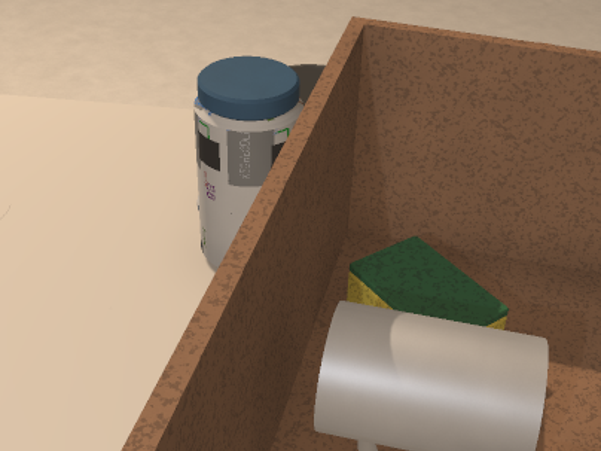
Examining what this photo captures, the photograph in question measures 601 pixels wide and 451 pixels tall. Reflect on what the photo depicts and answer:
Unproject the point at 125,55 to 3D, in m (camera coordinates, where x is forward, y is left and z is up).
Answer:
(2.602, 0.536, 0.522)

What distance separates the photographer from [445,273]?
0.538 m

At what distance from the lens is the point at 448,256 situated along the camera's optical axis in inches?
24.30

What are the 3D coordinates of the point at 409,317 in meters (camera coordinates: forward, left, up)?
(0.414, -0.055, -0.046)

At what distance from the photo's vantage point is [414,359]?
392mm

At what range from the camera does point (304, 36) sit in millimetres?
2772

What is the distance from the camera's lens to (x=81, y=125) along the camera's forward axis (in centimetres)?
76.0

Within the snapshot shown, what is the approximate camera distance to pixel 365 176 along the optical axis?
610 millimetres

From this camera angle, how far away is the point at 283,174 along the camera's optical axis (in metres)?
0.394

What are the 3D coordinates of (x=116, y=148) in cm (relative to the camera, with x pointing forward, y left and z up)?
(73.1, 15.8, 6.7)

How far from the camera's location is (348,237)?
2.077ft

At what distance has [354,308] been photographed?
0.417 meters
